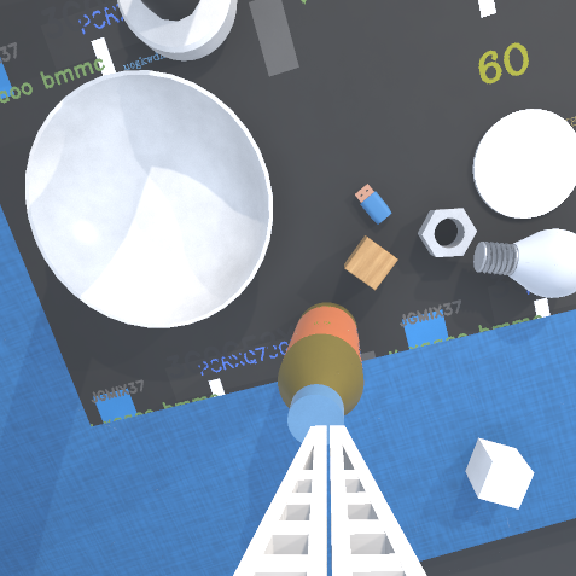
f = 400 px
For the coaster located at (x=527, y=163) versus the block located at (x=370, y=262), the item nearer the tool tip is the block.
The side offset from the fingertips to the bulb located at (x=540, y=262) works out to 6 inches to the right.
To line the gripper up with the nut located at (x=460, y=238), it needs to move 4 inches to the right.
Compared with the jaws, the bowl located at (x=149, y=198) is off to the left.
